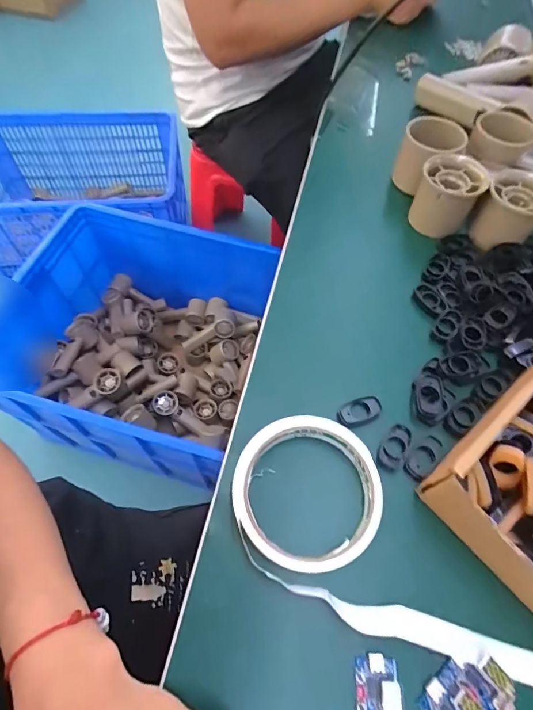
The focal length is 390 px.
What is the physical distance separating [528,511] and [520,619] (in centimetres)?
6.2

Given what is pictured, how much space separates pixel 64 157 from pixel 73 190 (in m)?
0.116

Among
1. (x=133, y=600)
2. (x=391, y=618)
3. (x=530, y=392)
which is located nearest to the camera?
(x=391, y=618)

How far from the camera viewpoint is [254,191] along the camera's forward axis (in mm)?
759

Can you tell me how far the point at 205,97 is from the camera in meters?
0.725

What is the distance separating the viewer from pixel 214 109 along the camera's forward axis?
2.404ft

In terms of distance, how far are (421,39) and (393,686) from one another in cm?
81.6

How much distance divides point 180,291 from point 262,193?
44.8 centimetres

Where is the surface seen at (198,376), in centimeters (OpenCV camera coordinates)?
(-17.9, 5.7, 103.1)

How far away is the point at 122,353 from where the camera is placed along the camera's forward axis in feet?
3.048

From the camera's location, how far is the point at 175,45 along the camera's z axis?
697 millimetres

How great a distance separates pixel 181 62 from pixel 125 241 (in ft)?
1.275

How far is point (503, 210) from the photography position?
341mm

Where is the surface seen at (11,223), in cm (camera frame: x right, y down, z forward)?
(-62.5, -32.2, 96.3)

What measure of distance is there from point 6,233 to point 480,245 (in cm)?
106.5

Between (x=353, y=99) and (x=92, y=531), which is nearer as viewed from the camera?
(x=92, y=531)

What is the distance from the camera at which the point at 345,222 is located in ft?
1.358

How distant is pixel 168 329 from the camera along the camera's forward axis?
1.075m

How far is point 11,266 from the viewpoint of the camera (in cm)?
107.9

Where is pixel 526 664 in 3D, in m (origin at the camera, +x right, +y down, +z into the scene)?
(0.142, 0.169, 0.214)

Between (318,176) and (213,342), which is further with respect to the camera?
(213,342)

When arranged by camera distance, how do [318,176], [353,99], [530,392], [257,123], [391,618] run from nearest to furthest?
1. [391,618]
2. [530,392]
3. [318,176]
4. [353,99]
5. [257,123]

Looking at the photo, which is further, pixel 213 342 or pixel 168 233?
pixel 213 342
